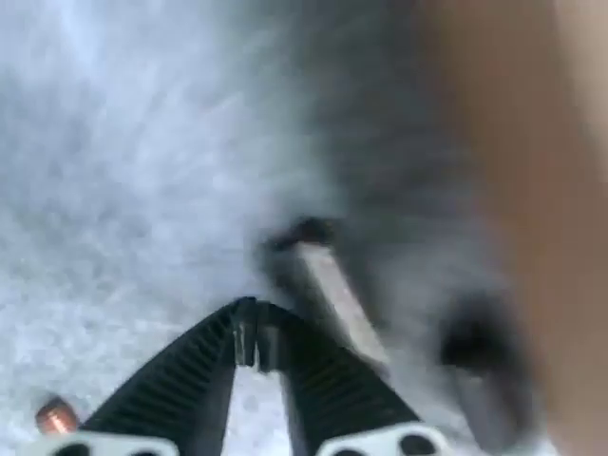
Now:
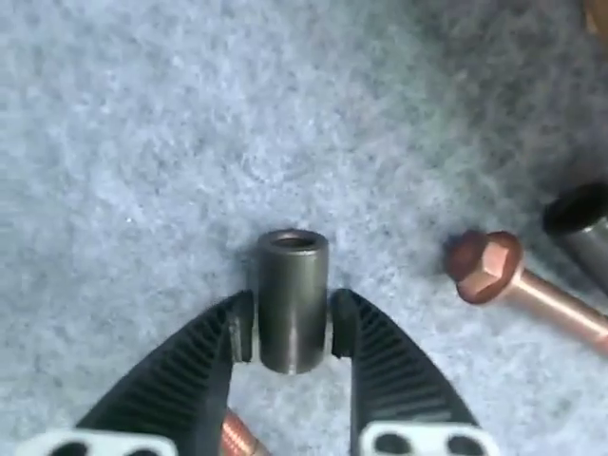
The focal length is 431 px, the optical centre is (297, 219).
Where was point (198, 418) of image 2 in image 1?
on the gripper
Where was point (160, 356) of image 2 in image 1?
on the gripper
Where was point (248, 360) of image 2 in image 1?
on the gripper
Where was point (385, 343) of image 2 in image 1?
on the gripper
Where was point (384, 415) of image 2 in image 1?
on the gripper
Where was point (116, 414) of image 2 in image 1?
on the gripper
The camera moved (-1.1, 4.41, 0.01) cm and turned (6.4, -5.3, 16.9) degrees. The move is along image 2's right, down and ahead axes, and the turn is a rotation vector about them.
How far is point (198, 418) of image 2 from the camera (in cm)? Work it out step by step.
In image 1: it moves with the camera, so can't triangulate
Depth ~ 8.3 cm
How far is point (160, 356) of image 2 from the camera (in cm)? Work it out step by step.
In image 1: it moves with the camera, so can't triangulate
Depth ~ 9.7 cm
